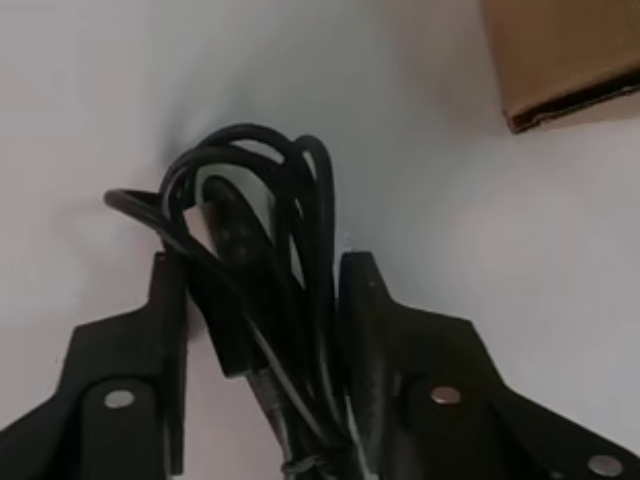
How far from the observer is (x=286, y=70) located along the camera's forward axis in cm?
18.3

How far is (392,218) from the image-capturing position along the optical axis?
0.190 meters

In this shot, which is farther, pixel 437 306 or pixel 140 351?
pixel 437 306

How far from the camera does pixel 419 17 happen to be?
198mm

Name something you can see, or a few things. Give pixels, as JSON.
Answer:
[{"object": "thin black cable", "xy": [265, 195]}]

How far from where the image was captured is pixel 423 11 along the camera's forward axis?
0.651 ft

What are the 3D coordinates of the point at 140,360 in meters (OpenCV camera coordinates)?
(-0.023, 0.015, 0.112)

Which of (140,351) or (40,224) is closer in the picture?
(140,351)

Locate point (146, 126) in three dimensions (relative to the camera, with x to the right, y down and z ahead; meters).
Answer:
(-0.033, -0.022, 0.169)

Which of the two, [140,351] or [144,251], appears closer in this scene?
[140,351]

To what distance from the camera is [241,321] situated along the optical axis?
14.4 cm

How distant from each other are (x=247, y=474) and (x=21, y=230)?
6.4cm

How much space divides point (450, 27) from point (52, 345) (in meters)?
0.109

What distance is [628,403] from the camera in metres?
0.212

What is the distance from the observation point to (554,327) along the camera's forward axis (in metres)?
0.205

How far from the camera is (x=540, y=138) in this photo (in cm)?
20.9

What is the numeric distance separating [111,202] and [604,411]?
121 millimetres

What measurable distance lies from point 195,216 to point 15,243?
3.3cm
